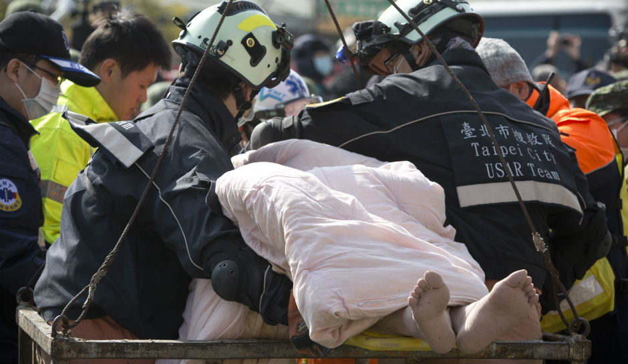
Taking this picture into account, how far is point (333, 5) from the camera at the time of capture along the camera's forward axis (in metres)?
43.5

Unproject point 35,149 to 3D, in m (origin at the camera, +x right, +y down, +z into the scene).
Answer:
(-1.56, -0.18, 6.49)

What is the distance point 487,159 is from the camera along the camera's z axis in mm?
4867

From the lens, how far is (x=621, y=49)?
16.2m

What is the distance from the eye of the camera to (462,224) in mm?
4781

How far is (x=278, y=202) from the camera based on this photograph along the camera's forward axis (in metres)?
3.46

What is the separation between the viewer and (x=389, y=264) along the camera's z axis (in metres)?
3.44

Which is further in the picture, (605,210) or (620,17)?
(620,17)

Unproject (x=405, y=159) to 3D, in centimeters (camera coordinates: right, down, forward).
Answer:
(40, -10, 503)

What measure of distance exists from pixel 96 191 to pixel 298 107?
14.3 ft

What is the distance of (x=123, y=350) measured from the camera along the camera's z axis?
3.64m

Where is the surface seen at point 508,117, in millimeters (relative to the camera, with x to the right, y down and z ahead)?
(864, -287, 5125)

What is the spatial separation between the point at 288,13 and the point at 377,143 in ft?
158

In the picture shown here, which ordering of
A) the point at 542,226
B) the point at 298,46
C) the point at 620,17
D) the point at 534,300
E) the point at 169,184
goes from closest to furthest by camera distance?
the point at 534,300 < the point at 169,184 < the point at 542,226 < the point at 298,46 < the point at 620,17

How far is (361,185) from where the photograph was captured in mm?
4039

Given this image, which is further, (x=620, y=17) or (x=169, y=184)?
(x=620, y=17)

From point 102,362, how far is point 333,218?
4.13 ft

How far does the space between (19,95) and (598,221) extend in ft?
10.3

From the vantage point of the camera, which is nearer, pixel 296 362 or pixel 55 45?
pixel 296 362

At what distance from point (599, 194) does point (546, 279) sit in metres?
1.16

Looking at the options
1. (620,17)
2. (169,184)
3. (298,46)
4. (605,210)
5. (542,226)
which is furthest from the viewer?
(620,17)

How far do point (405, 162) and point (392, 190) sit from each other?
37cm

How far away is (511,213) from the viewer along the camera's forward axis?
16.1 ft
